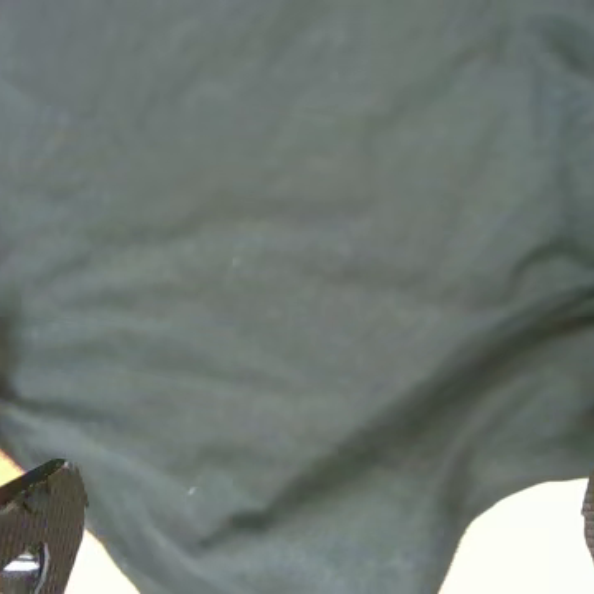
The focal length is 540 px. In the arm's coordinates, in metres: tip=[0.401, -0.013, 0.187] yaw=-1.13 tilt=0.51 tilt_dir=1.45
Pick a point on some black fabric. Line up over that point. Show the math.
Black fabric: at (398, 254)
Spot straight below the gripper: (501, 307)
Error right in the picture ~ -0.056 m
Error up in the picture ~ 0.023 m
Picture right, in the arm's axes = (cos(yaw), sin(yaw)) = (cos(-1.13), sin(-1.13)) = (0.427, -0.904)
Picture up, in the arm's axes = (-sin(yaw), cos(yaw)) = (0.904, 0.427)
Move = error right * picture right + error up * picture up = -0.056 * (0.427, -0.904) + 0.023 * (0.904, 0.427) = (-0.003, 0.060) m
New position = tip + move = (0.401, -0.013) + (-0.003, 0.060) = (0.398, 0.047) m
Length of the move = sqrt((-0.003)**2 + 0.060**2) = 0.060 m
Already lined up (within 0.02 m)? 0.060 >= 0.02, so no
